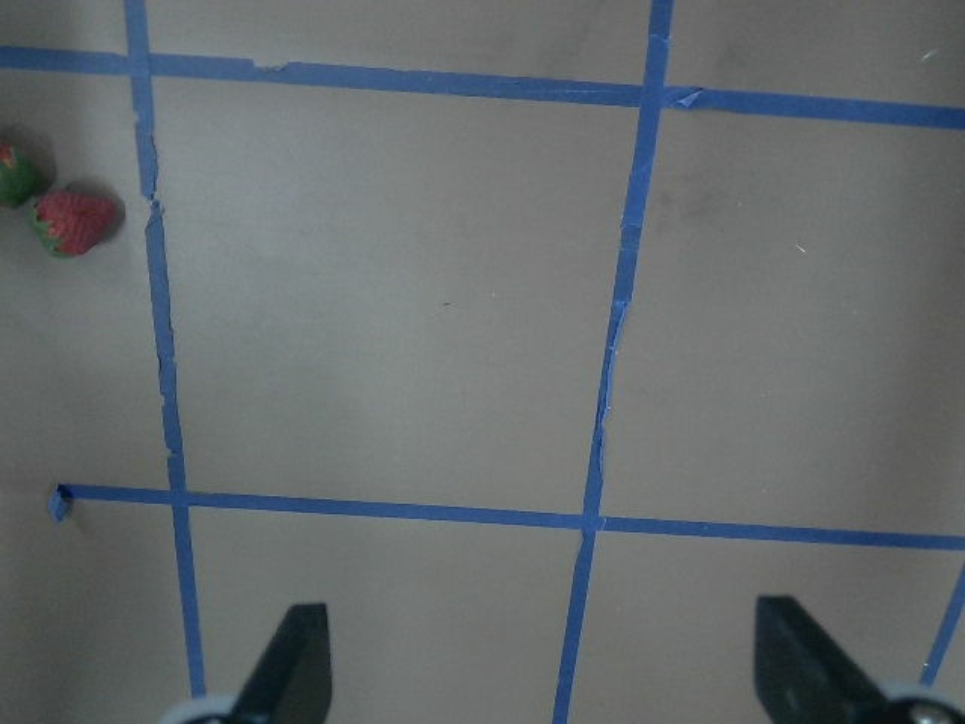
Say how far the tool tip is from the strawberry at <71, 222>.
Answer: 11.9 in.
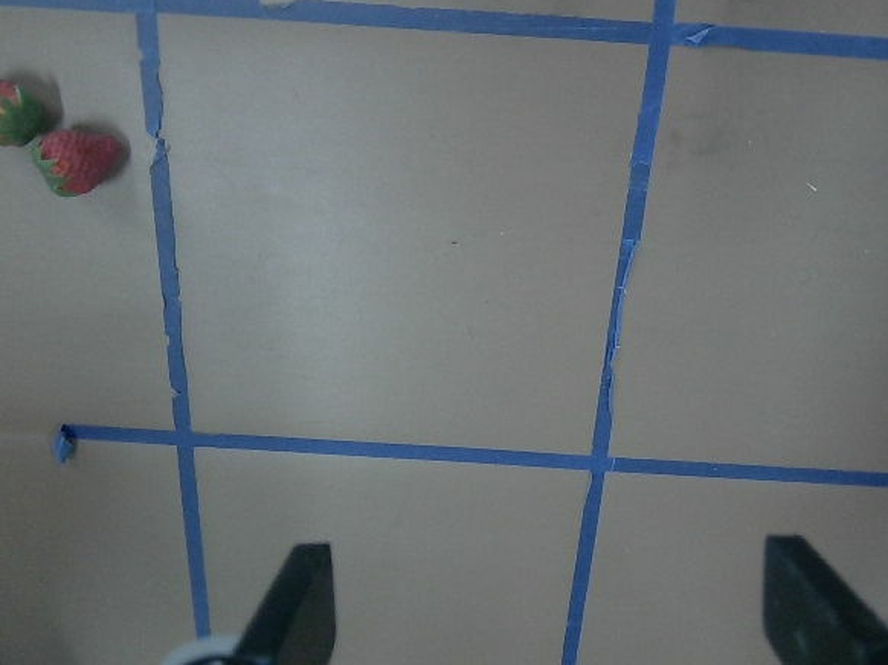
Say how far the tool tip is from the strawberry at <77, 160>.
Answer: 11.9 in.
